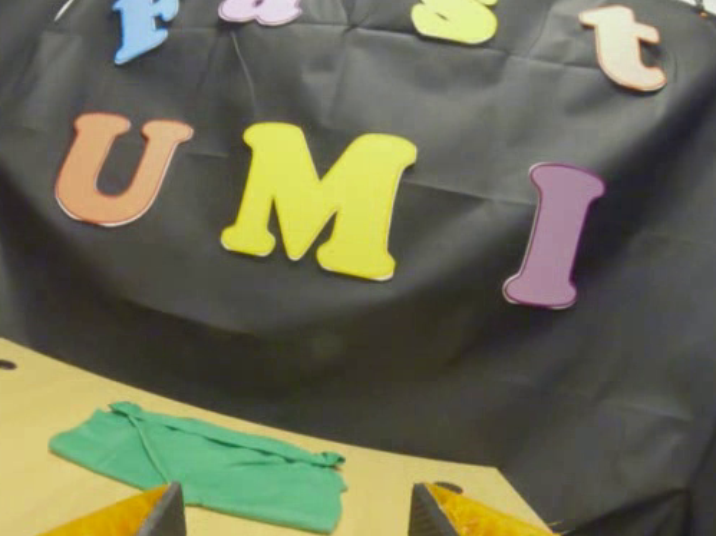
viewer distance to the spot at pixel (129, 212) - 899 mm.
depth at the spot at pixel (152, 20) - 1015 mm.
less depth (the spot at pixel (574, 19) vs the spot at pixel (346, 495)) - The spot at pixel (346, 495).
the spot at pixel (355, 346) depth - 851 mm.
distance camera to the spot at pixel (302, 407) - 861 mm.
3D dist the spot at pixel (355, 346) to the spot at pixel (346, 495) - 330 mm.
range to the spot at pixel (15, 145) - 898 mm.
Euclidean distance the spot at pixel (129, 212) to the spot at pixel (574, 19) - 1160 mm.
